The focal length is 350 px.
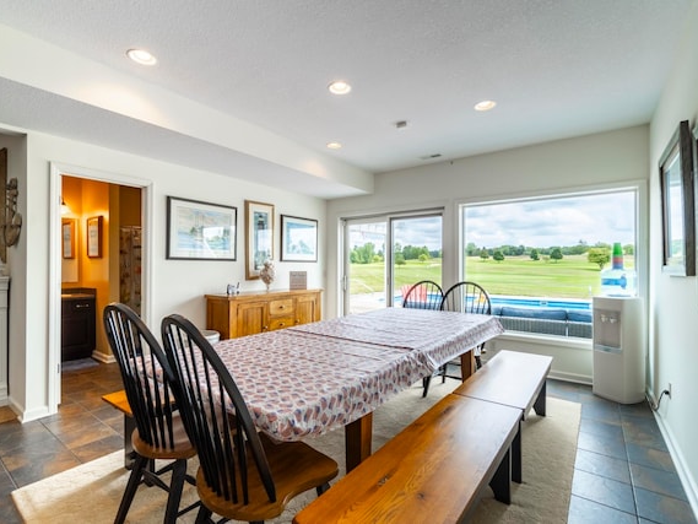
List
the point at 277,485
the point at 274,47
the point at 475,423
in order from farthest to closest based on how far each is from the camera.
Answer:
1. the point at 274,47
2. the point at 475,423
3. the point at 277,485

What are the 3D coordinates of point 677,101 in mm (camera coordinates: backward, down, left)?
(-2196, -1003, -2052)

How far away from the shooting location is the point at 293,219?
4.99m

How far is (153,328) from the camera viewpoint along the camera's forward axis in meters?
3.50

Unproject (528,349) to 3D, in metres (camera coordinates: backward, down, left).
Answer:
(-3.92, 0.97, -2.00)

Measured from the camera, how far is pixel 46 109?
230cm

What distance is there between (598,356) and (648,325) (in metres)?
0.51

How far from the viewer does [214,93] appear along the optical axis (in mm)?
2680

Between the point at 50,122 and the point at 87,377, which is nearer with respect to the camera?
the point at 50,122

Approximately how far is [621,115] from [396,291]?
124 inches

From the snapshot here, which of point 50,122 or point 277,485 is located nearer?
point 277,485

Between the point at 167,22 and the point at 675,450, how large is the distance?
3.87m

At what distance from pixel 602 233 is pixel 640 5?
2.43 meters

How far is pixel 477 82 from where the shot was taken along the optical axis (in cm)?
255

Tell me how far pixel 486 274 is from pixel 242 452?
3.90 meters

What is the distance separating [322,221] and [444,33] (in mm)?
3711

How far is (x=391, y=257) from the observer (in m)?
5.13

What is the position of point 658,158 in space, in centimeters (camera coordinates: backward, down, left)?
(-285, -84, -251)

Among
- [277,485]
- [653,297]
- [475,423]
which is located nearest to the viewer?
[277,485]

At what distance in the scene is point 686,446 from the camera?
1955 millimetres

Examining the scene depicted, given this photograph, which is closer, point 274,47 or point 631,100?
point 274,47

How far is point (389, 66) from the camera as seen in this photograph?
2.33 m

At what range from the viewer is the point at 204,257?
3907 millimetres
